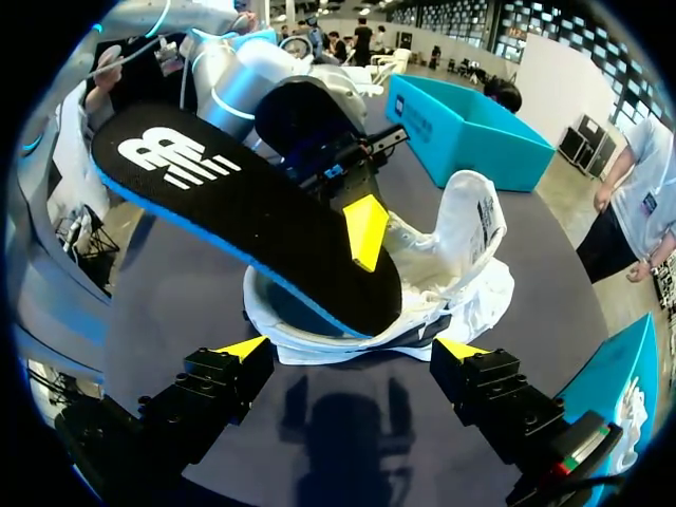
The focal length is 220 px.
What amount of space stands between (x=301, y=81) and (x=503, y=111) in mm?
604

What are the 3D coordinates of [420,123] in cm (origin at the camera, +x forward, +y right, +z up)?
(37.6, 13.8, 27.7)

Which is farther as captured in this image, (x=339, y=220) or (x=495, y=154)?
(x=495, y=154)

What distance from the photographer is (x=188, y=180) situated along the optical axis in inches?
2.50

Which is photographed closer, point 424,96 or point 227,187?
point 227,187

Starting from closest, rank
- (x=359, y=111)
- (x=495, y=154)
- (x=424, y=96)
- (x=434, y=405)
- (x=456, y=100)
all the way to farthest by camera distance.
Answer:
(x=434, y=405)
(x=359, y=111)
(x=495, y=154)
(x=424, y=96)
(x=456, y=100)

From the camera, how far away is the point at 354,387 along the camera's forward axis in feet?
0.663

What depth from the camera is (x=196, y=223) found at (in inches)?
2.47

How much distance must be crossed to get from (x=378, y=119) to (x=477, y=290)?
0.562 m

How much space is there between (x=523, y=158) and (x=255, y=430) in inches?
23.97

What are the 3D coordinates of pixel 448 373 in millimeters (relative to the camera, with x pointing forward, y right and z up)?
(82, 42, -50)

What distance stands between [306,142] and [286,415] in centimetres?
25.8

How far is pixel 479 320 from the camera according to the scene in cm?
18.4

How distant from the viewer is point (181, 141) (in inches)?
2.55

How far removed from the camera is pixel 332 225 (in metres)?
0.120

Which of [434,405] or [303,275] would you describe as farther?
[434,405]

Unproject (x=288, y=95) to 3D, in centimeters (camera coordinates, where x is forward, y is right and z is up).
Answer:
(12.6, -4.7, 12.1)

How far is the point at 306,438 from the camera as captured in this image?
16.8cm

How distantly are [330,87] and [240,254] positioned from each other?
21.8 cm

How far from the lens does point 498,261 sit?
22.7 cm

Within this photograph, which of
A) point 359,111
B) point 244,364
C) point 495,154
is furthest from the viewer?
point 495,154

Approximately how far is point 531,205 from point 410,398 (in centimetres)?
48.4

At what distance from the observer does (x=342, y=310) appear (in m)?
0.105
